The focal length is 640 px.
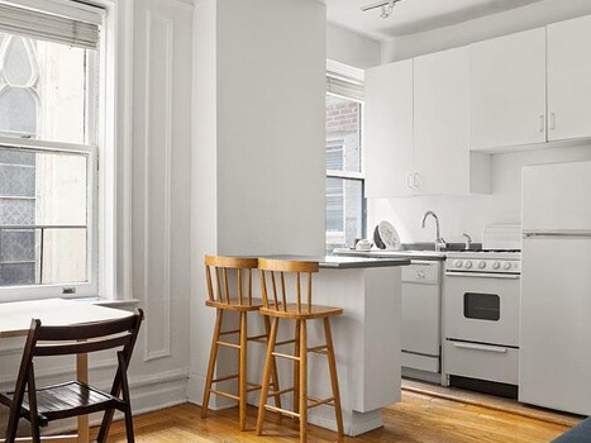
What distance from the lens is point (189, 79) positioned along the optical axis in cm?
417

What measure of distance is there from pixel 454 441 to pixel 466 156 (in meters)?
2.22

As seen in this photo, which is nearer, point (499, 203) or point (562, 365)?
point (562, 365)

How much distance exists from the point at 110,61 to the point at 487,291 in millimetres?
2927

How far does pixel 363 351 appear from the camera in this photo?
3.46m

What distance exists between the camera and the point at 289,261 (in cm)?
329

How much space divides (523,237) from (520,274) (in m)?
0.24

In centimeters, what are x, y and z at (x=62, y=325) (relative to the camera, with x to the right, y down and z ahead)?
(-84, 38, 223)

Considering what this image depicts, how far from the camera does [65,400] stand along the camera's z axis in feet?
8.00

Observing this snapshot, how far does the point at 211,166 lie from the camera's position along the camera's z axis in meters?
4.02

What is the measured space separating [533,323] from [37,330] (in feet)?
10.6

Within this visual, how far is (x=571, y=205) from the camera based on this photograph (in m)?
4.12

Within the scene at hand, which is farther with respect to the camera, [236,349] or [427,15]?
[427,15]

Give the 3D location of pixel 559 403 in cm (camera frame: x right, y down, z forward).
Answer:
(161, 113, 416)

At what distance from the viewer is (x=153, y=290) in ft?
12.9

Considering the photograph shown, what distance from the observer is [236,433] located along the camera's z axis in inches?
138

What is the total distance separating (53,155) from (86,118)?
0.33m

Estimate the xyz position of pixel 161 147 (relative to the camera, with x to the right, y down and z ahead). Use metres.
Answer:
(-0.86, -0.47, 4.00)

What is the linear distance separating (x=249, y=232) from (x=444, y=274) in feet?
4.96

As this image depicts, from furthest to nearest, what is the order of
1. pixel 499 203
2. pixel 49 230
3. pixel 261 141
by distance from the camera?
pixel 499 203
pixel 261 141
pixel 49 230

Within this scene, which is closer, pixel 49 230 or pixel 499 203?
pixel 49 230

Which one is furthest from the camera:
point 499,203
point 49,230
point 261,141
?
point 499,203

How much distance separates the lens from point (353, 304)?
138 inches
